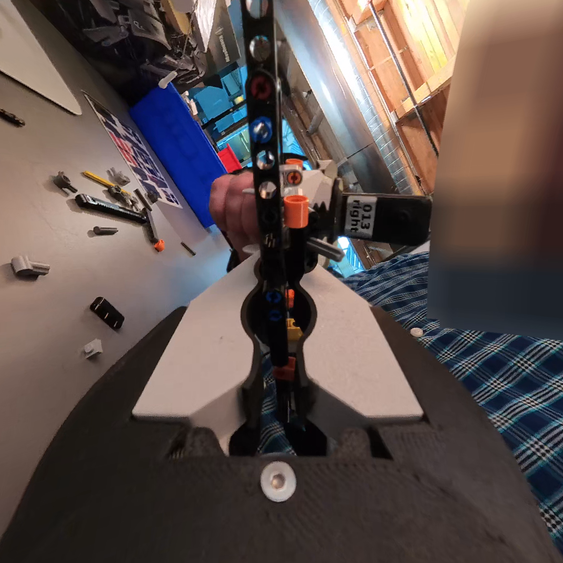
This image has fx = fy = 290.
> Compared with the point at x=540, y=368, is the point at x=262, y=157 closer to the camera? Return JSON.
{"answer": true}
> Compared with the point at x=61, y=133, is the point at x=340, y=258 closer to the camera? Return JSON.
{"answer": true}
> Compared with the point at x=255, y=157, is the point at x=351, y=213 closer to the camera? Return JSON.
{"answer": false}
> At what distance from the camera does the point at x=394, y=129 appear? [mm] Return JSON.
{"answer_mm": 3802}
